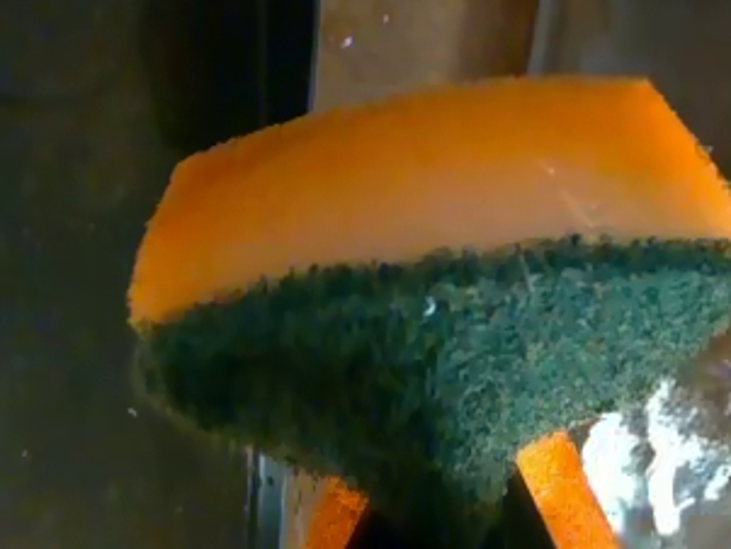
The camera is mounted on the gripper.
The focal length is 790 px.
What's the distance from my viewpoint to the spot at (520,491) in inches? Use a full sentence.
The spot at (520,491) is at a depth of 3.3 in.
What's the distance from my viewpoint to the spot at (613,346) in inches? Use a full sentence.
The spot at (613,346) is at a depth of 2.8 in.
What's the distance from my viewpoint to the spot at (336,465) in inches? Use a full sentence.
The spot at (336,465) is at a depth of 3.0 in.
